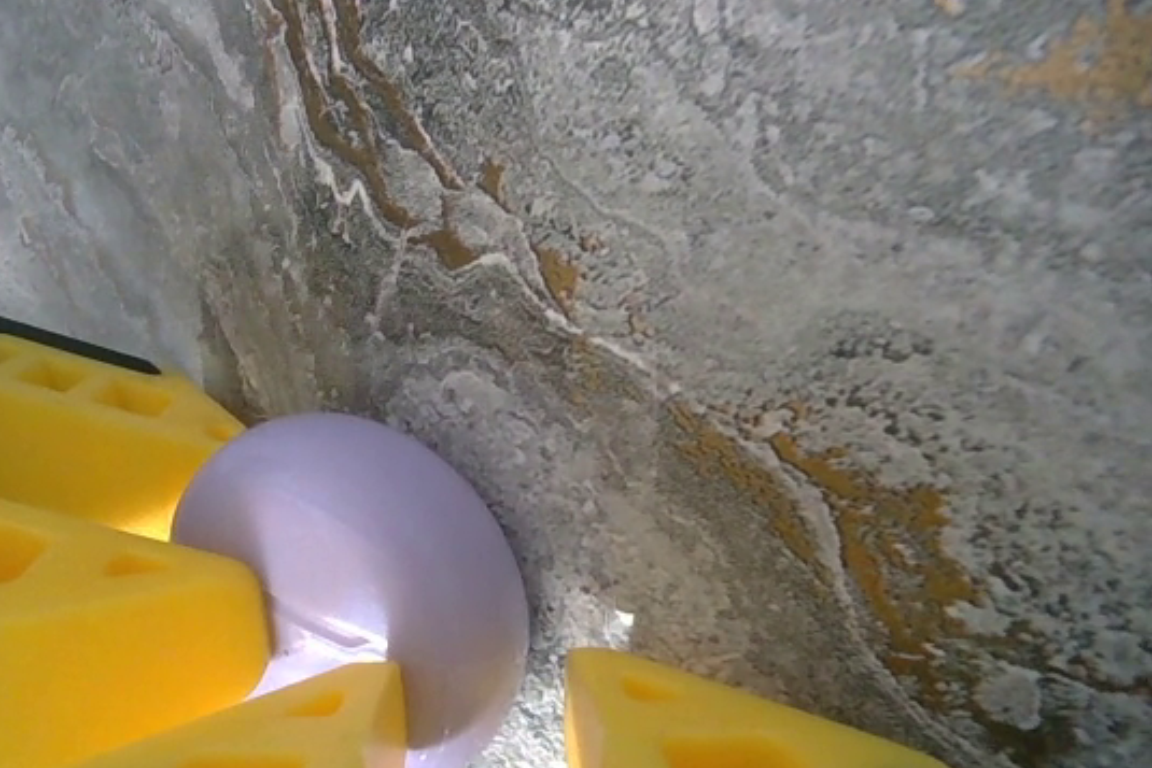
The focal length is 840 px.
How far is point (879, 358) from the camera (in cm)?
6.9
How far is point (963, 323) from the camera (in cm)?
6.5
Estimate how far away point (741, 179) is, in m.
0.07
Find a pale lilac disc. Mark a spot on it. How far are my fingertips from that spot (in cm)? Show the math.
Where the fingertips would meet: at (482, 690), depth ≈ 9.4 cm
Pale lilac disc: at (360, 547), depth ≈ 9.4 cm
Ahead = object depth - fingertip depth = 9.4 - 9.4 = 0.0 cm
Right of the fingertips ≈ -1.4 cm
Down from the fingertips ≈ -1.6 cm
Distance = sqrt(ahead^2 + right^2 + down^2) = sqrt(0.0^2 + (-1.4)^2 + (-1.6)^2) = 2.1 cm
